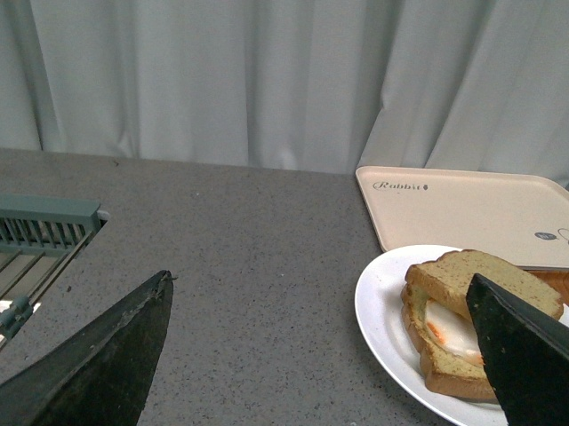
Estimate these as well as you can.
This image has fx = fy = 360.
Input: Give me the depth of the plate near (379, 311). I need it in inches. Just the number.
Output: 14.2
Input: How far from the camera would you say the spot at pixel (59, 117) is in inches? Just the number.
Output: 25.4
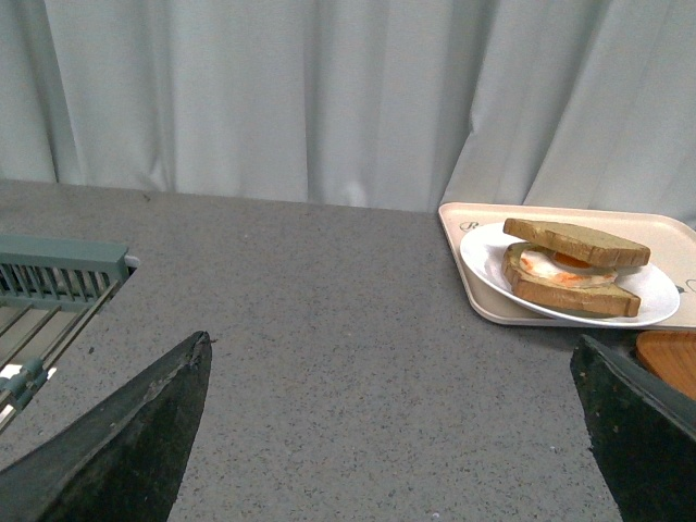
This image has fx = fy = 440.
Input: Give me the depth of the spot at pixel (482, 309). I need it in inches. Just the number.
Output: 17.8
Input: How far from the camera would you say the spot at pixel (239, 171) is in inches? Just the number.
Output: 25.9
